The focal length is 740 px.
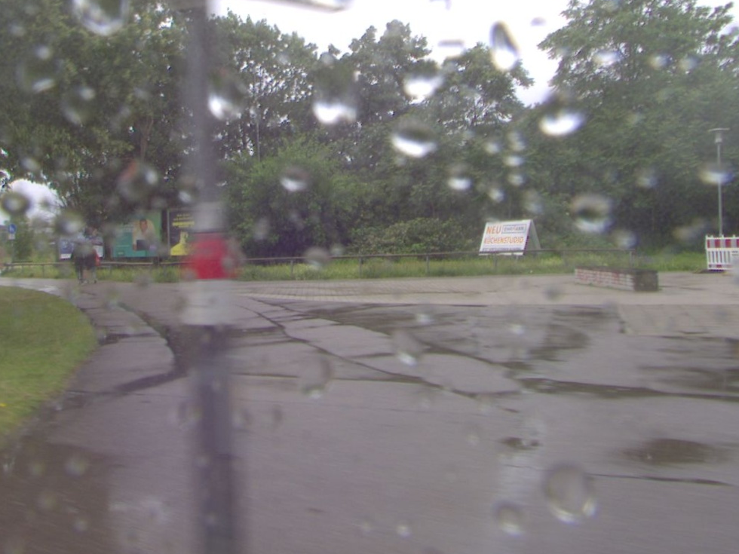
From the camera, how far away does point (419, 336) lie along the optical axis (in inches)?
425

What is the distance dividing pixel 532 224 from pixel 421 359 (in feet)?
81.7

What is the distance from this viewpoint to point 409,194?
41.7m

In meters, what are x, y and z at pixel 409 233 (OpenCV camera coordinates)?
(1.87, -2.11, 37.61)

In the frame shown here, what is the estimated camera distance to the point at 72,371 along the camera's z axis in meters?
8.16

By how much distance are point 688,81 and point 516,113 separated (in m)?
8.67

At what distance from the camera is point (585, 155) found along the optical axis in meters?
41.4

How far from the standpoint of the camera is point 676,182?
38.7 m

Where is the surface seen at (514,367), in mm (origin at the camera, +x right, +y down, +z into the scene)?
(1487, 904, 8091)

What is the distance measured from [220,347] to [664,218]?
36.9 metres

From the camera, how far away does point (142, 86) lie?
10.4 metres

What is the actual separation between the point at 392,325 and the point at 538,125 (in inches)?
1429

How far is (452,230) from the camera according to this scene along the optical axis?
3783 centimetres

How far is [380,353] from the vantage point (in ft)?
31.0

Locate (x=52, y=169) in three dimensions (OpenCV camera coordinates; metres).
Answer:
(-8.68, -2.82, 19.25)

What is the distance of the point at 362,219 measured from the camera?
4061cm

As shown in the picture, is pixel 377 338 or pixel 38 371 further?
pixel 377 338

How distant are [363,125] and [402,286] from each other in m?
33.7

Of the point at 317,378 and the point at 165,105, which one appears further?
the point at 165,105

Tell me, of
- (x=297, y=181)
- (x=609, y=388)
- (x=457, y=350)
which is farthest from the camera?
(x=297, y=181)

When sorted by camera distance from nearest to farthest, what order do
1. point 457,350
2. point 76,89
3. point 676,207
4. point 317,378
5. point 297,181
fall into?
point 317,378 < point 457,350 < point 76,89 < point 297,181 < point 676,207

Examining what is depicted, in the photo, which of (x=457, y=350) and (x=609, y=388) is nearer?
(x=609, y=388)

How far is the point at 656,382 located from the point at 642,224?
42488mm
